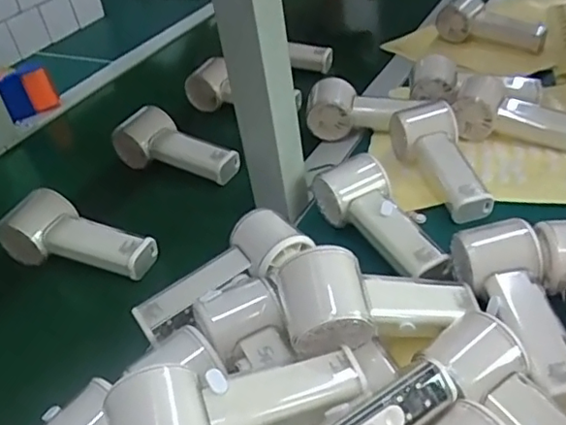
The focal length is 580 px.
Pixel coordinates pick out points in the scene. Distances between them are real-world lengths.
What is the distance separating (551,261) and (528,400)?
13.0 cm

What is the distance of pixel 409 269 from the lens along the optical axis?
0.479 m

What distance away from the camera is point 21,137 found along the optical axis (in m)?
0.805

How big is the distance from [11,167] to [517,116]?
659 millimetres

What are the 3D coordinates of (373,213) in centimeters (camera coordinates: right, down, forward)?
(8.2, 0.1, 52.1)

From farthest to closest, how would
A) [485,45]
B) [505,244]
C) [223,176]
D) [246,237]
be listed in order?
[485,45] > [223,176] > [246,237] > [505,244]

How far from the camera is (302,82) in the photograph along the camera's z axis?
85.3 cm

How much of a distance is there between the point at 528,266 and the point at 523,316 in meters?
0.044

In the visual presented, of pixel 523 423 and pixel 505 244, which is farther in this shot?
pixel 505 244

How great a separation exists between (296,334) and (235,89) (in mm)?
233

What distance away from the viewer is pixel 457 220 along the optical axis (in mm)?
544

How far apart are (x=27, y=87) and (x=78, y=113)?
0.249 feet

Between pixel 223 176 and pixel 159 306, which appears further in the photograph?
pixel 223 176

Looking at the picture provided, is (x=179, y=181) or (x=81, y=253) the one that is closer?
(x=81, y=253)

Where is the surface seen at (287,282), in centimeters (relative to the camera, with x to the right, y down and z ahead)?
(0.3, 4.9, 40.1)

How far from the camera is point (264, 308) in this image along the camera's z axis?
0.436 meters

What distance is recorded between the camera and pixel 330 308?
364mm

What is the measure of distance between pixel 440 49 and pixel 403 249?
0.507 metres

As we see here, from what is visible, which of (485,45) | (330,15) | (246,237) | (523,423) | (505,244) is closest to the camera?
(523,423)

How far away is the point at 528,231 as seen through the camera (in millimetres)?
447

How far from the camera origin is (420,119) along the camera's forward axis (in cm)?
59.9

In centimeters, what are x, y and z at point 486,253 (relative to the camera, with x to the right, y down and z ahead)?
(15.8, 3.2, 44.6)

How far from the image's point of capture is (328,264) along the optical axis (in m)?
0.389
